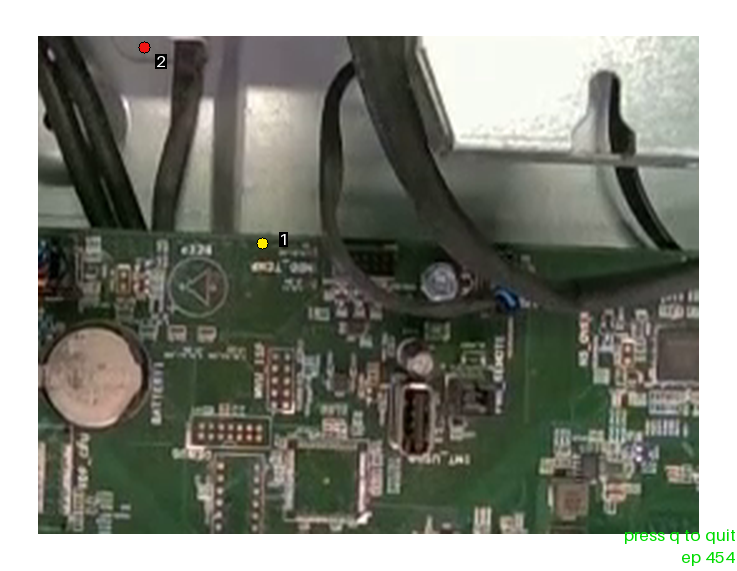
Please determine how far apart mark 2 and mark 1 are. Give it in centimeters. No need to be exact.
6

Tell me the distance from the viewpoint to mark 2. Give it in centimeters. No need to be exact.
22

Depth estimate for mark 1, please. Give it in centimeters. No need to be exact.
21

